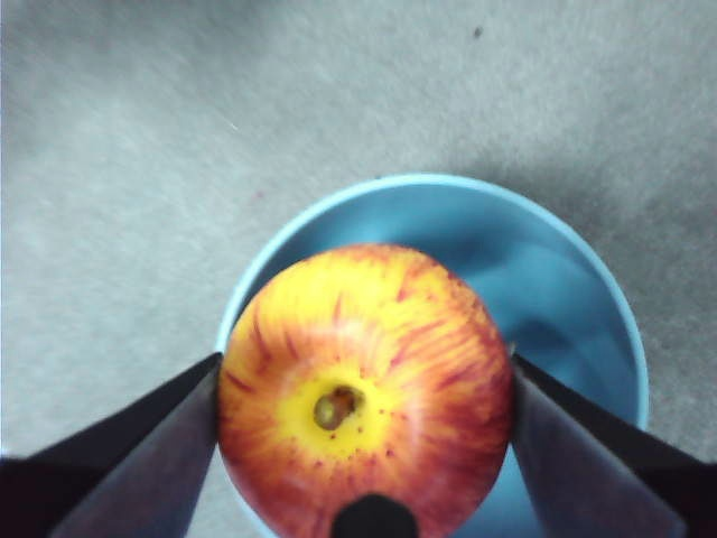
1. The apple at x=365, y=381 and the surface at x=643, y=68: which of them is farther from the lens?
It would be the surface at x=643, y=68.
